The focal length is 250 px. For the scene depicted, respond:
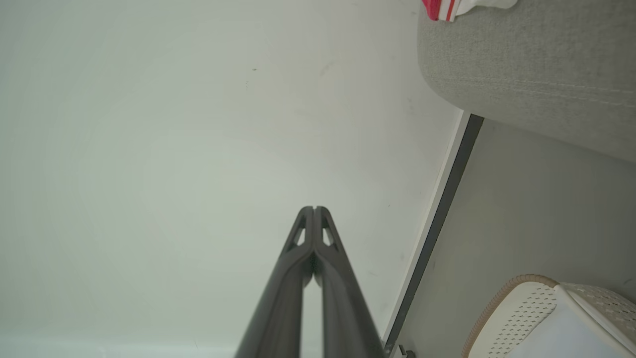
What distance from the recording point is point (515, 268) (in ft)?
1.712

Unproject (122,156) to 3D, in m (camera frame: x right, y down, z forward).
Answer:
(-0.513, -0.110, 0.622)

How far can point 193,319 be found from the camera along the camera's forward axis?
89.1cm

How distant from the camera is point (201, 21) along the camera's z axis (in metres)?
0.505

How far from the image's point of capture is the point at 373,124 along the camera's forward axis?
61.8cm

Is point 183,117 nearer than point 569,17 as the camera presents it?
No

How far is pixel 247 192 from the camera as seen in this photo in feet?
2.242

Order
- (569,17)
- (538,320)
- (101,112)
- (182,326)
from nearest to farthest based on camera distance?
(569,17)
(538,320)
(101,112)
(182,326)

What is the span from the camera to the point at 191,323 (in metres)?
0.899

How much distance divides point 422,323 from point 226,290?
0.715 meters

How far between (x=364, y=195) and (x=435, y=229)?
271 mm

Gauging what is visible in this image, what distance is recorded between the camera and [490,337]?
1.359 feet

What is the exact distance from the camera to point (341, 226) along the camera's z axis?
2.441 feet

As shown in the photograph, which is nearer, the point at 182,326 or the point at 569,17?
the point at 569,17

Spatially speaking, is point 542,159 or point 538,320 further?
point 542,159

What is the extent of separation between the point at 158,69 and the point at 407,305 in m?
1.061

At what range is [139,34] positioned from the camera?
50.7 cm

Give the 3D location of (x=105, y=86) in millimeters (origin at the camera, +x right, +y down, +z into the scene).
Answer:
(-500, -266, 547)

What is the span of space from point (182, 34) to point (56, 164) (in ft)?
1.653

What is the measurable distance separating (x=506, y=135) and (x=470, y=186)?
0.548 feet

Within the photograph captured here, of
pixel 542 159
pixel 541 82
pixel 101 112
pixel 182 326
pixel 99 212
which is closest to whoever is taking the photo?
pixel 541 82

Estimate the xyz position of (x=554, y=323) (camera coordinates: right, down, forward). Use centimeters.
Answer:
(41.1, 21.6, 38.4)

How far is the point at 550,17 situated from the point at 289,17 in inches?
19.83
